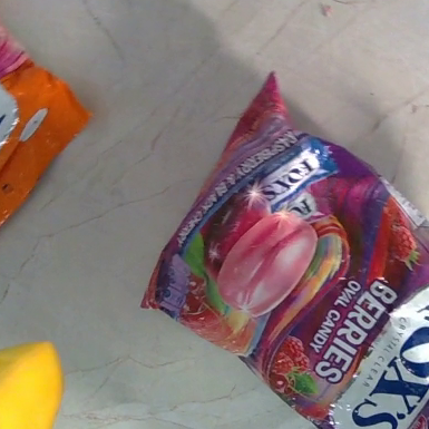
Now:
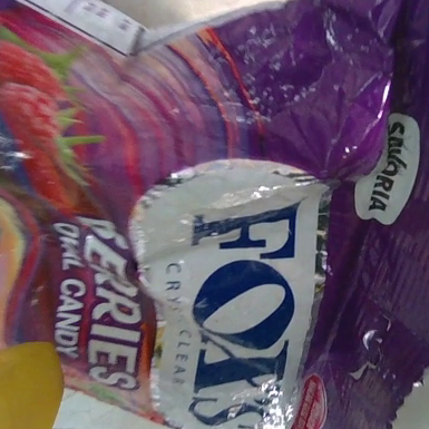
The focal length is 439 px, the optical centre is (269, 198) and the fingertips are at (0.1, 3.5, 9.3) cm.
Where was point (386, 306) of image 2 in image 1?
out of view
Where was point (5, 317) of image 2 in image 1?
[293, 317]
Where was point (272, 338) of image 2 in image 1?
out of view
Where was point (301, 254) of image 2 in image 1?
out of view
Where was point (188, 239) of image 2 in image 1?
[420, 308]
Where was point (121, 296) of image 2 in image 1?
[358, 327]
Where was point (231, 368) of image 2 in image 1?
[396, 386]
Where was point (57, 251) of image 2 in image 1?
[336, 294]
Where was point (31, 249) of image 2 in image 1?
[325, 288]
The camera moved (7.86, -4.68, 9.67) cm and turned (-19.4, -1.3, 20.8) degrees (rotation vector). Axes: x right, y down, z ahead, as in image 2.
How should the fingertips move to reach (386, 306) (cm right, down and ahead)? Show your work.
Match in image 1: out of view, so can't triangulate
Depth by eye ~ 8.6 cm
Right of the camera = (x - centre x) * depth / focal length = (386 - 269) * 8.6 / 439 = 2.3 cm
Down from the camera = (y - centre y) * depth / focal length = (306 - 198) * 8.6 / 439 = 2.1 cm
Offset = (right, down, depth) - fingertips = (2.3, 2.1, 8.6) - (0.1, 3.5, 9.3) = (2.2, -1.4, -0.7) cm
Between the fingers? maybe
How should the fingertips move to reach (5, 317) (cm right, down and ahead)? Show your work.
Match in image 1: (293, 317)
Lens distortion: small
Corrected for the turn = (293, 317) rotated by (19.4, 1.3, -20.8) degrees = (315, 151)
Disparity in x = 315 - 5 = 310 px
Pixels from centre = 315 - 269 = 46 px
Depth = (focal length * move right - pixels from centre * move ahead) / disparity = (439 * 7.86 - 46 * 9.67) / 310 = (3450.54 - 444.82) / 310 = 3005.72 / 310 = 9.7 cm
Right of the camera = (x - centre x) * depth / focal length = (5 - 269) * 9.7 / 439 = -5.8 cm
Down from the camera = (y - centre y) * depth / focal length = (317 - 198) * 9.7 / 439 = 2.6 cm
Offset = (right, down, depth) - fingertips = (-5.8, 2.6, 9.7) - (0.1, 3.5, 9.3) = (-5.9, -0.9, 0.4) cm
Between the fingers? no
